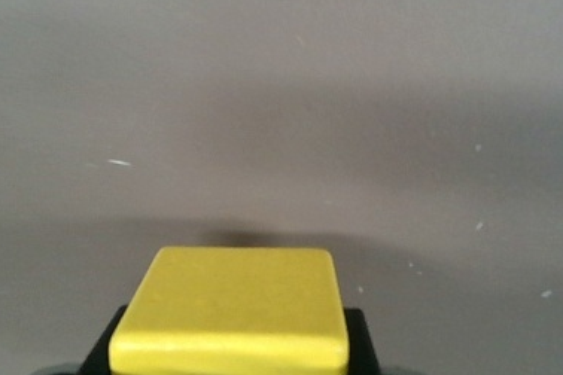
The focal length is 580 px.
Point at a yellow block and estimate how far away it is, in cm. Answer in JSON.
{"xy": [230, 340], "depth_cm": 12.1}
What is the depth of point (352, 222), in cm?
19.1
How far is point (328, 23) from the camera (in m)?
0.176
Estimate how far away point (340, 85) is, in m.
0.181
